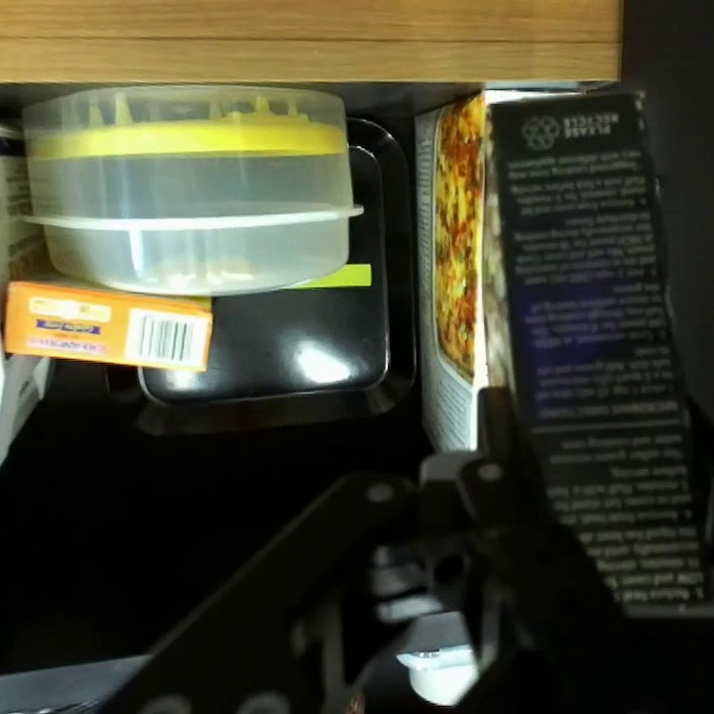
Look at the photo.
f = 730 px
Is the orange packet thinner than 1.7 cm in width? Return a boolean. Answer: False
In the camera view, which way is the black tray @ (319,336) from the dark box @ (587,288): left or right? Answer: Left.
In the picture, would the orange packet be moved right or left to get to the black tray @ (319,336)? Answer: Right.
